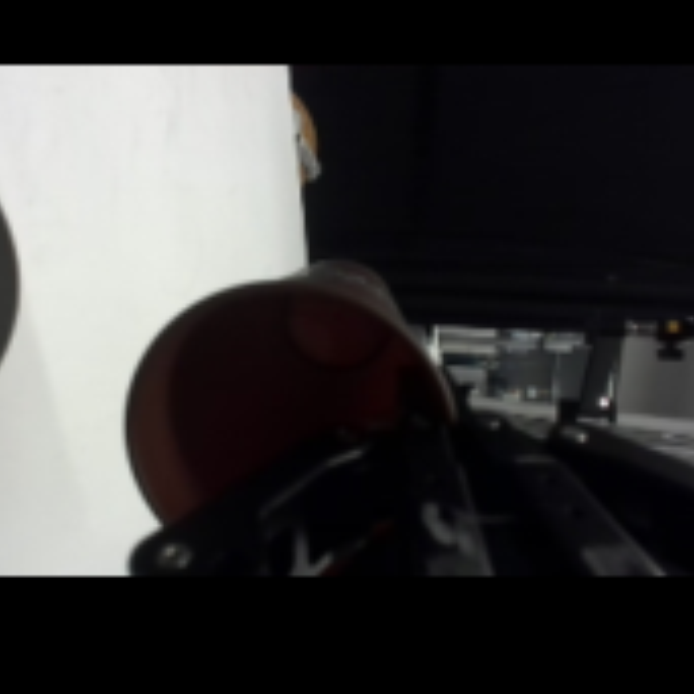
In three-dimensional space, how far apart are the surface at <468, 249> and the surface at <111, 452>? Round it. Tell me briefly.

Around 102 cm, point to point.

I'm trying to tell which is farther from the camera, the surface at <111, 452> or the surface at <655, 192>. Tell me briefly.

The surface at <655, 192> sits farther back.

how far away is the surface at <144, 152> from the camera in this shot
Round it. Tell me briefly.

Roughly 44 cm.

